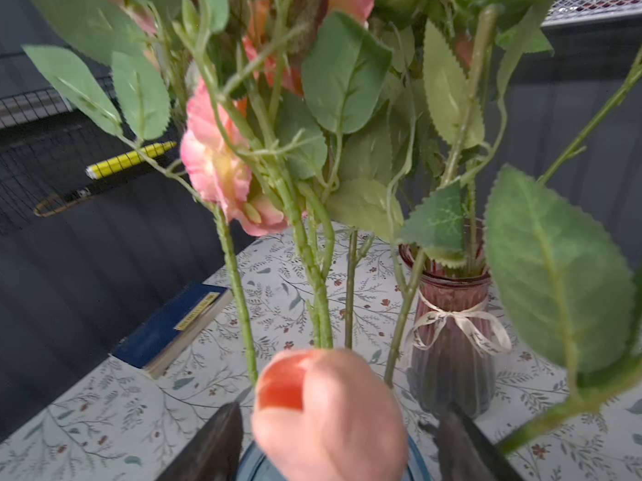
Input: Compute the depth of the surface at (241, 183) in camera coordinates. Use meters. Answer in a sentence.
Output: From where the picture was taken, the surface at (241, 183) is about 0.134 meters away.
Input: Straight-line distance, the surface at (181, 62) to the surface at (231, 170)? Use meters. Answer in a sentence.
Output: Taking depth into account, the surface at (181, 62) and the surface at (231, 170) are 0.087 meters apart.
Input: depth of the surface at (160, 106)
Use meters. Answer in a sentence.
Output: The z-distance from the camera to the surface at (160, 106) is 0.155 meters.
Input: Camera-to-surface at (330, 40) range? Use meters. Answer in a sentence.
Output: In this image, the depth of the surface at (330, 40) is roughly 0.118 meters.
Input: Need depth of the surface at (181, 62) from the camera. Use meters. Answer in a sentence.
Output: The picture puts the surface at (181, 62) at a depth of 0.175 meters.
